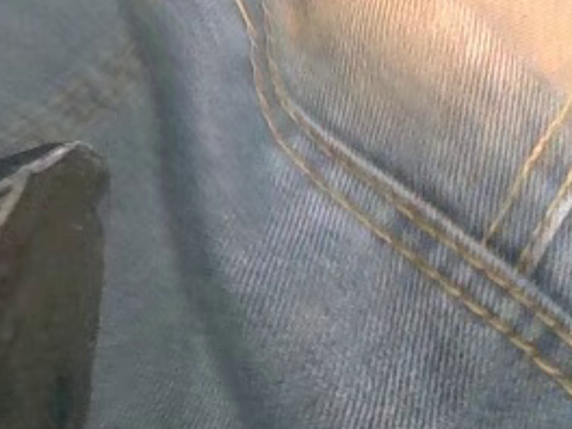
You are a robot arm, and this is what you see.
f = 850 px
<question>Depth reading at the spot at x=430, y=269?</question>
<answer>Roughly 152 mm</answer>
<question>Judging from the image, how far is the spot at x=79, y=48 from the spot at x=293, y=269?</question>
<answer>Roughly 63 mm</answer>
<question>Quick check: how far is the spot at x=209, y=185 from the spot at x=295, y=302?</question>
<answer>Roughly 27 mm</answer>
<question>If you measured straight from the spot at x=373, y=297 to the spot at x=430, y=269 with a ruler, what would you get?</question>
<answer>Roughly 11 mm</answer>
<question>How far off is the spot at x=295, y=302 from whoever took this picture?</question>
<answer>Roughly 150 mm</answer>
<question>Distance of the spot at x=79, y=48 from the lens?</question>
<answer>Roughly 169 mm</answer>
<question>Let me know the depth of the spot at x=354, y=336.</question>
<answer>Roughly 147 mm</answer>
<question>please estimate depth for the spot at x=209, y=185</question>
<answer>Roughly 158 mm</answer>
